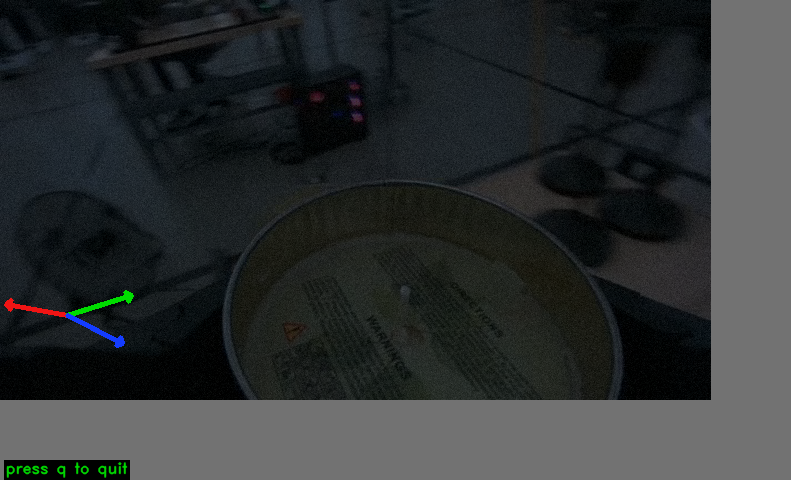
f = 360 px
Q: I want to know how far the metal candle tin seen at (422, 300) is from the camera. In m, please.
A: 0.10 m
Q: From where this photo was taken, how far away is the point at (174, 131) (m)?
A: 2.55 m
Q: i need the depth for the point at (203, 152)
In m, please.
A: 2.71 m
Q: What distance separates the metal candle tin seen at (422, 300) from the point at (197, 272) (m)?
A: 1.85 m
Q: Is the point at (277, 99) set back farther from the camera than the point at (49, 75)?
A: No
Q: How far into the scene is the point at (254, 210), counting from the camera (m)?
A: 2.09 m
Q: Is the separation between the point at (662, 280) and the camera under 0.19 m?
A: No
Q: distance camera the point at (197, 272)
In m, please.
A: 1.74 m
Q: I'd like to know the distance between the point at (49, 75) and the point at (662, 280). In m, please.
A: 6.77 m
